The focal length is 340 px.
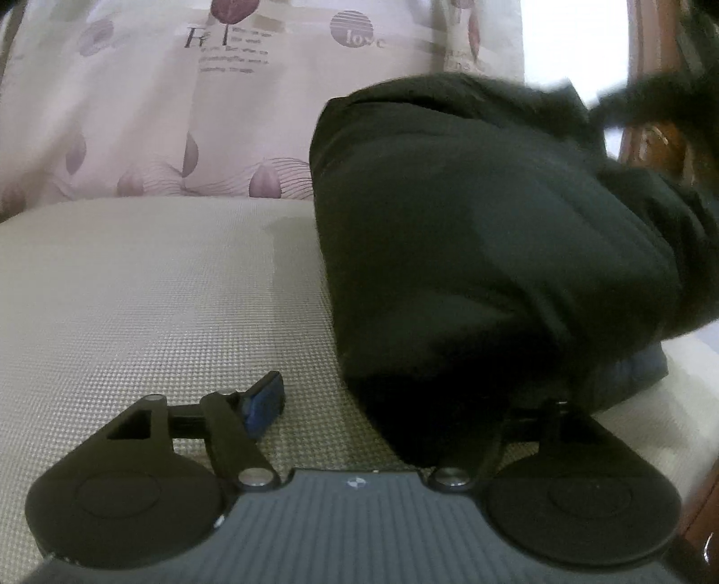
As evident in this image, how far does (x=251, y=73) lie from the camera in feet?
1.431

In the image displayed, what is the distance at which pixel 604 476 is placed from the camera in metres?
0.049

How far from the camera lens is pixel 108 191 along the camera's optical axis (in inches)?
19.08

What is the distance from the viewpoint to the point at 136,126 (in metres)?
0.444

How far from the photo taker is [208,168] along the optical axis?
51.1cm

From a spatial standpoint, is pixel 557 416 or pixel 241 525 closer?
pixel 241 525

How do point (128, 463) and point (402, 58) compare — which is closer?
point (128, 463)

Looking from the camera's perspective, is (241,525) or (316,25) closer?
(241,525)

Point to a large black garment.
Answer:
[484, 251]

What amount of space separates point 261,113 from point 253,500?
0.587 m

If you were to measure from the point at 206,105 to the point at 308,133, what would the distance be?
19.2 centimetres

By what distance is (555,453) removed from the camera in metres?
0.060

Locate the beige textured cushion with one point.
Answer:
(148,293)

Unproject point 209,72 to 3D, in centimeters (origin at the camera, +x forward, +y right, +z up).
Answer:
(40.4, -24.4, 36.8)

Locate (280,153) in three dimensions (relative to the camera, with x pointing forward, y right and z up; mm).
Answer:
(547, -145, 264)

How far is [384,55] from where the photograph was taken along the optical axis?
49.1cm

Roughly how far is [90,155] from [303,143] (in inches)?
16.90

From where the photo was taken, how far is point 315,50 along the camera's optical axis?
453 millimetres

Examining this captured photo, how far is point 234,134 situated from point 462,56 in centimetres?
43.1
